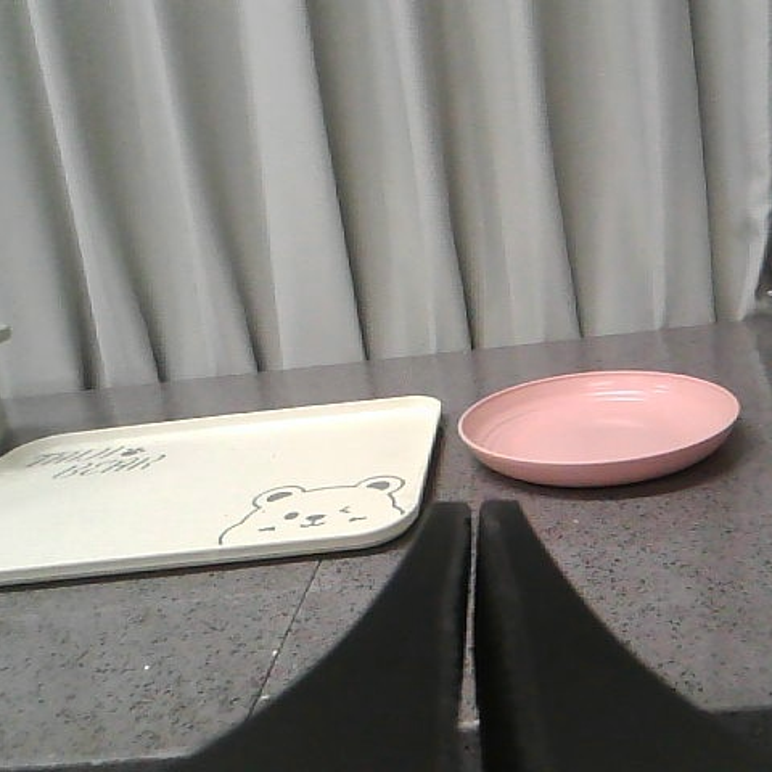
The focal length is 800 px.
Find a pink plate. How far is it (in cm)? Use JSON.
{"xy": [581, 430], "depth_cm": 60.4}
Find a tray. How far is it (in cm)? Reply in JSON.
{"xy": [299, 481], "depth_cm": 57.6}
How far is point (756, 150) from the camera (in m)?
0.881
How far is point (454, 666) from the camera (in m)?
0.076
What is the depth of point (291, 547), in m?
0.470
